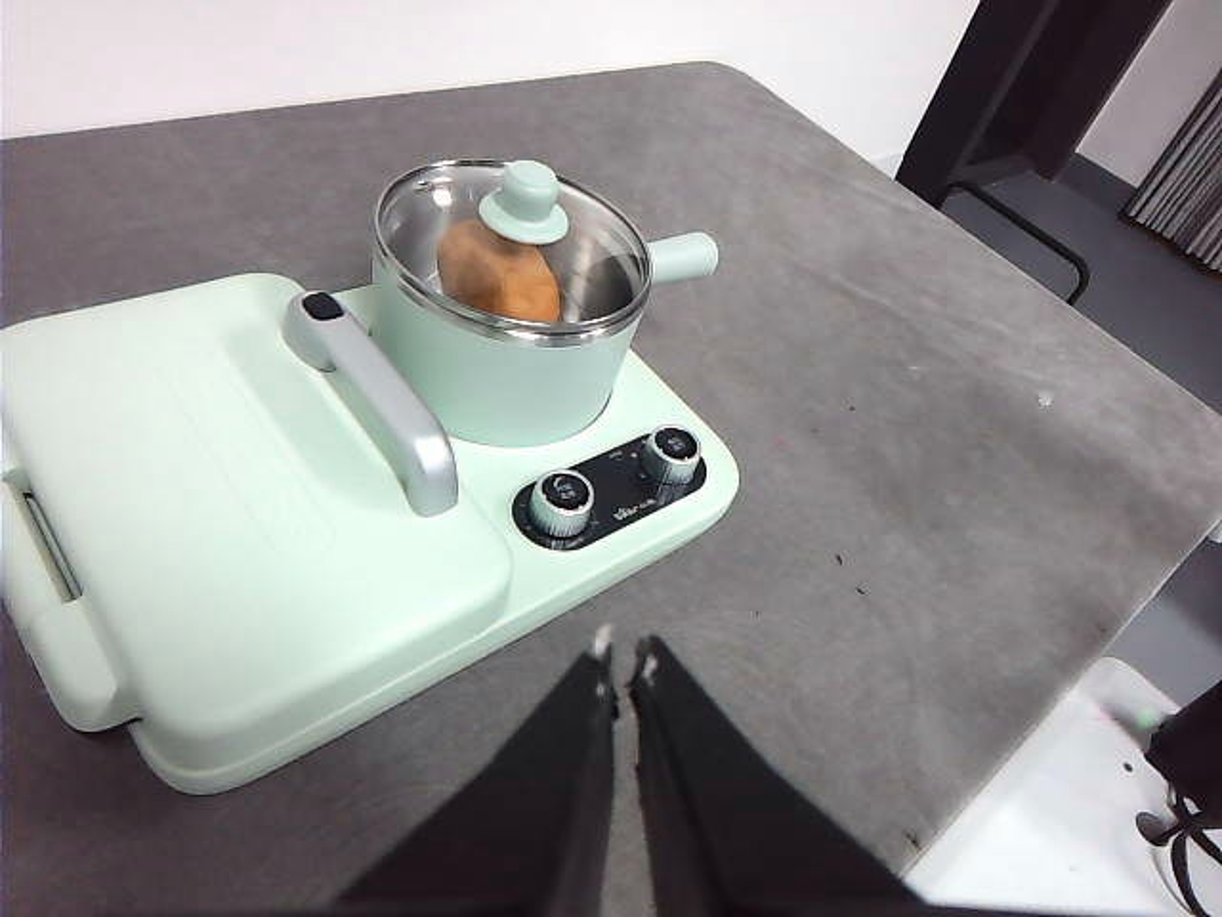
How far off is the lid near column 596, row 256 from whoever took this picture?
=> 519 millimetres
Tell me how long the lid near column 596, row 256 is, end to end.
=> 155 millimetres
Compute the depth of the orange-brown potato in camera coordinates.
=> 478 millimetres
